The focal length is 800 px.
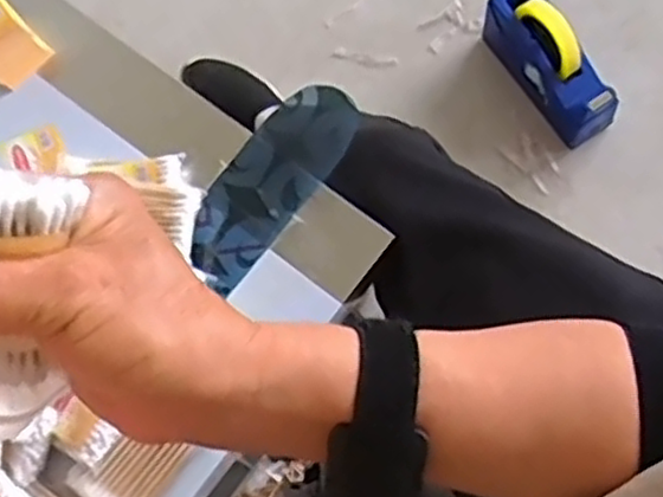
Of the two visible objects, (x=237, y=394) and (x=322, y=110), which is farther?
(x=322, y=110)

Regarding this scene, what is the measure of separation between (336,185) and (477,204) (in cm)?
9.8

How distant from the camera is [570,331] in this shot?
0.305 meters

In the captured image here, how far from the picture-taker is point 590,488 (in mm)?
294

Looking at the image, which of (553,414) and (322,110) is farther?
(322,110)

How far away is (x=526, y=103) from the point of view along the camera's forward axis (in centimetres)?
102.1

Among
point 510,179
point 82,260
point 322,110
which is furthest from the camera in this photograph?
point 510,179

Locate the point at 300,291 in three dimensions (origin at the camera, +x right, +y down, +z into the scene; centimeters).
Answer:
(-1.9, 2.8, 53.9)

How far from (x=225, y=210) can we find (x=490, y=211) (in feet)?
0.593

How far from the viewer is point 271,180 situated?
560 mm

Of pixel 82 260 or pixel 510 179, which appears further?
pixel 510 179

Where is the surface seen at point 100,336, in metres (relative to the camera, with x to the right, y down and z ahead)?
(-0.069, 0.027, 0.255)

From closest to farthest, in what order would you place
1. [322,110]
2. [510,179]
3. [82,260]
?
[82,260], [322,110], [510,179]

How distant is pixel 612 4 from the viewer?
3.428 ft

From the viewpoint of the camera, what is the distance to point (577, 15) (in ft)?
3.565

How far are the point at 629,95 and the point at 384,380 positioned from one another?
2.907 feet

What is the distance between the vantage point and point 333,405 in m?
0.280

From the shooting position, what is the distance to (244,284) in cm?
54.3

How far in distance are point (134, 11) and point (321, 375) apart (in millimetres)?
969

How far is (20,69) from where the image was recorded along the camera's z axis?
0.592 m

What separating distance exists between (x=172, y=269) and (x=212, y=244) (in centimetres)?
28.1

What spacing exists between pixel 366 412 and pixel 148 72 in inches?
15.39

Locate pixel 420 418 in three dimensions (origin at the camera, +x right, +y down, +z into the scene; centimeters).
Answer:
(3.2, 6.0, 28.3)
